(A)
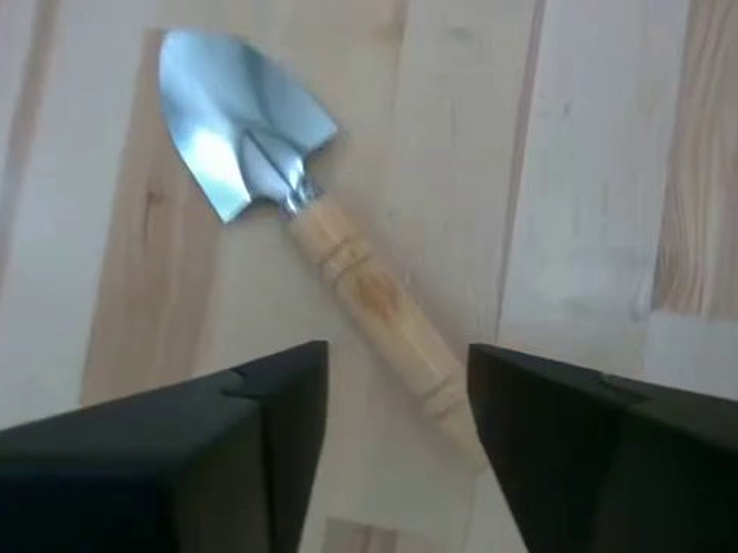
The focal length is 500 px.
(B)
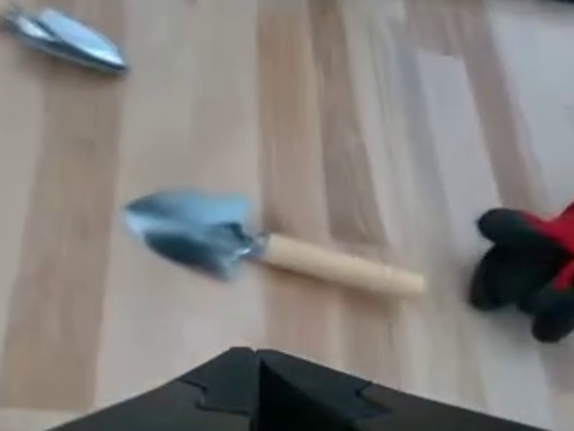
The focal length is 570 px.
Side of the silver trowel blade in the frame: left.
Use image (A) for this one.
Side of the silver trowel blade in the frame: left.
